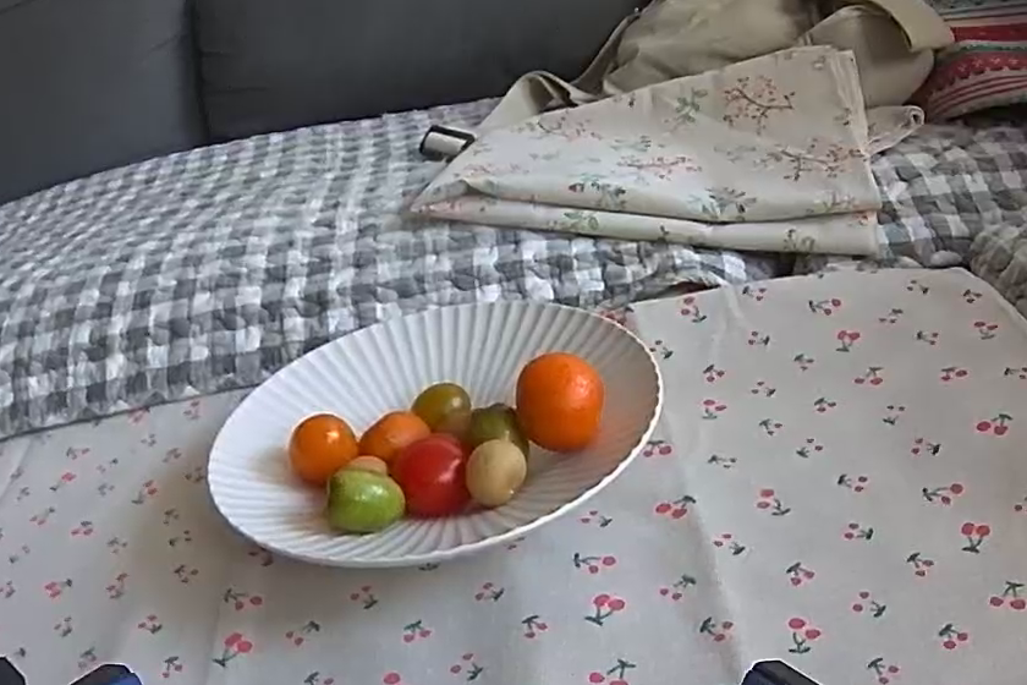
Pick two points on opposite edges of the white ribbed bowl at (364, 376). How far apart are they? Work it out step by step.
Physical size ≈ 21.1 cm
Edges: (209, 487), (661, 383)
Apparent size = √((661 − 209)² + (487 − 383)²) = 464 px
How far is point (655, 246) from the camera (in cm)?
54.0
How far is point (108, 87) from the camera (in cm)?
99.5
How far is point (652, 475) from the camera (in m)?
0.416
